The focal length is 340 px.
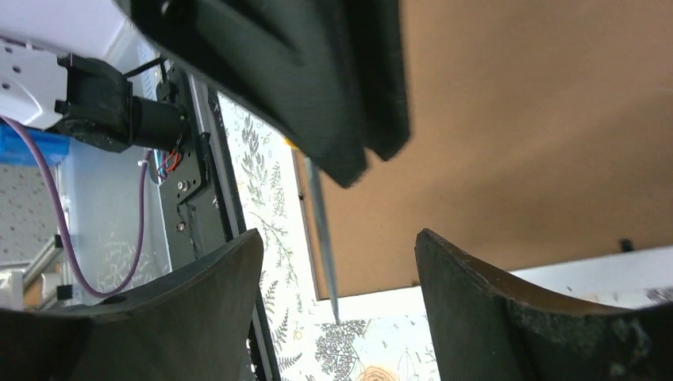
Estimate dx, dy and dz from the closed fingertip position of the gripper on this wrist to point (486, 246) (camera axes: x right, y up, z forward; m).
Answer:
(0.091, -0.014, 0.061)

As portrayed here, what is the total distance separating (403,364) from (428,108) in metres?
0.19

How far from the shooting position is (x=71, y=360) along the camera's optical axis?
0.05 meters

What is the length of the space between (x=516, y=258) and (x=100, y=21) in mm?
766

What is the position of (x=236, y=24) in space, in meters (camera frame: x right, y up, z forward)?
(-0.028, 0.046, 0.093)

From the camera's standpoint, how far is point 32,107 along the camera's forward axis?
314mm

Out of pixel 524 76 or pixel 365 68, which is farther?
pixel 524 76

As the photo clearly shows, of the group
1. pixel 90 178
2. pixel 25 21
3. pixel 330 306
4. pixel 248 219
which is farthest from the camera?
pixel 90 178

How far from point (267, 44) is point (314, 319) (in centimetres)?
27.0

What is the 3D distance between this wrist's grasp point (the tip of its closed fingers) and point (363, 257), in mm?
119

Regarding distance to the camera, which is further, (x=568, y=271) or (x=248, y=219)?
(x=248, y=219)

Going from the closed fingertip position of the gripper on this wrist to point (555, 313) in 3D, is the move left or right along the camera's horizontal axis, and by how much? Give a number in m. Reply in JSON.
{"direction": "right", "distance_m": 0.036}

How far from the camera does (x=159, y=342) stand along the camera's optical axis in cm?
6.8

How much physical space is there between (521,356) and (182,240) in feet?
1.49

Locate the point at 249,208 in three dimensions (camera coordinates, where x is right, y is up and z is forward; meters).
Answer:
(-0.099, -0.015, 0.379)

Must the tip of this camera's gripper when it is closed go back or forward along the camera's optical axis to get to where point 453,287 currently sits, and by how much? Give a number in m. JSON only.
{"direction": "back", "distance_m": 0.049}

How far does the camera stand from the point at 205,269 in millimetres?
97

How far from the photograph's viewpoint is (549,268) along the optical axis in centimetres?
18.8

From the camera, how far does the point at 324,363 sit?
303 mm

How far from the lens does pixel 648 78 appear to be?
0.17 meters

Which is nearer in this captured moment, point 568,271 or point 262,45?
point 262,45

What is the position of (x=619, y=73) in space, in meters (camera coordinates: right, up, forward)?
(0.146, 0.063, 0.177)

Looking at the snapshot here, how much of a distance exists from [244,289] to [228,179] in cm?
30.9

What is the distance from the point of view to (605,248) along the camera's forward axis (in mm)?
176

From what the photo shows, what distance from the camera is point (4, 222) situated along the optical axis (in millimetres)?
1700

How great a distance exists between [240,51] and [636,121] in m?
0.19

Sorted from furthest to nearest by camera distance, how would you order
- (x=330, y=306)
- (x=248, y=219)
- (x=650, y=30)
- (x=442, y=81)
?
(x=248, y=219)
(x=330, y=306)
(x=442, y=81)
(x=650, y=30)
